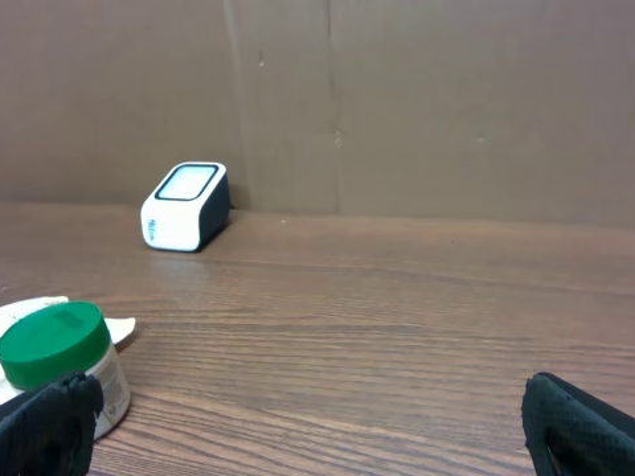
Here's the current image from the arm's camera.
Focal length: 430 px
Would tapping the green-lidded jar from the right move it closer to the middle of the image?
no

If y increases upward from the bottom of the image, is the y of the green-lidded jar minus the y of the white scanner positive or negative?
negative

First claim: the green-lidded jar is not nearer the camera than the white scanner. Second claim: the white scanner is not nearer the camera than the green-lidded jar. Which is accurate, the second claim or the first claim?
the second claim

